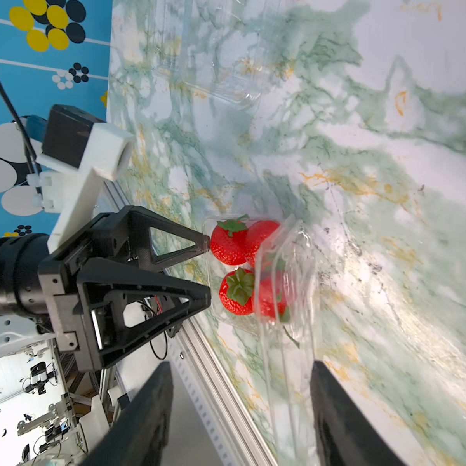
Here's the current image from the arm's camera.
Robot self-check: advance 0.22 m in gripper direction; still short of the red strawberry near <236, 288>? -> No
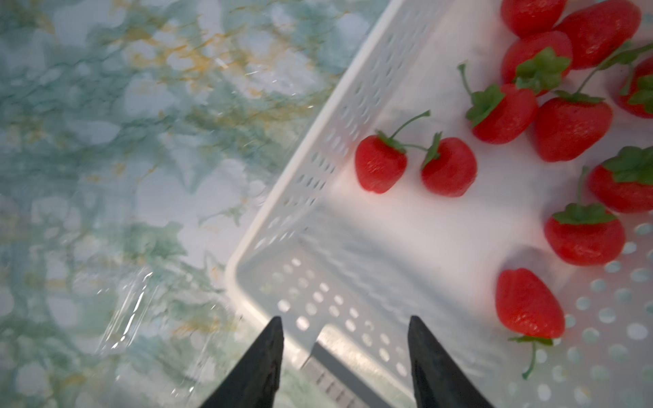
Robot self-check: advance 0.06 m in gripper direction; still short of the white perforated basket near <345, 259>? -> Yes
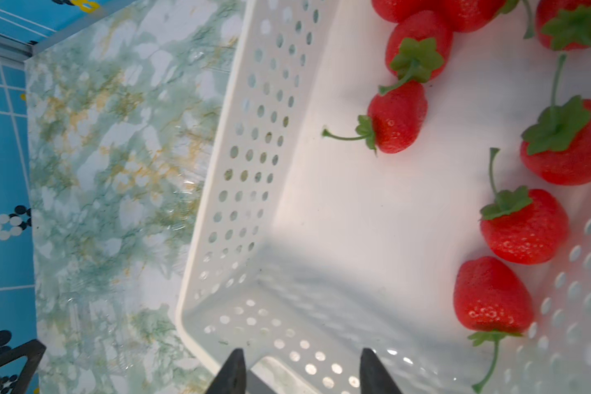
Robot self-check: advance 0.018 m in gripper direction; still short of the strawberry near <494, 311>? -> Yes
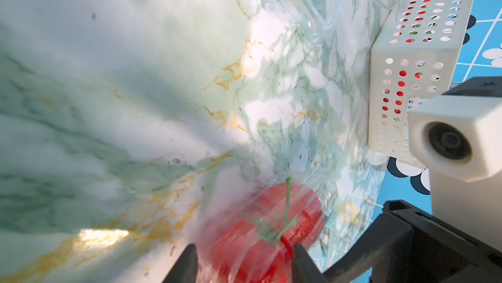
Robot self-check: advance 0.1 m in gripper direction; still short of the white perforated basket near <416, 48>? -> Yes
